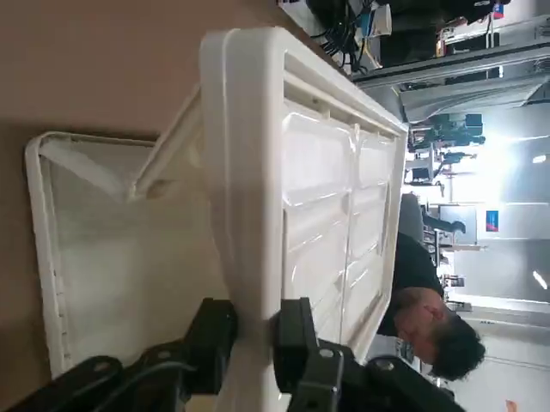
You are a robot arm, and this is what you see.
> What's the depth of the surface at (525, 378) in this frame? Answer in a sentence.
I'd say 5.18m.
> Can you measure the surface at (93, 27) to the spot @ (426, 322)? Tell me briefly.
Approximately 1.31m.
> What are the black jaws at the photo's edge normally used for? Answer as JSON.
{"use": "gripping and holding objects"}
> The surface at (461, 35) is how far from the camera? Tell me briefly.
Estimated at 5.78m.
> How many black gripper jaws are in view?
Two
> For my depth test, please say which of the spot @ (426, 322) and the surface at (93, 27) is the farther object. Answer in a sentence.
The farther one is the spot @ (426, 322).
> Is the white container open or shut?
Open
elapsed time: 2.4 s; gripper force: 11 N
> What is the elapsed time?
The elapsed time is 2.4 s.
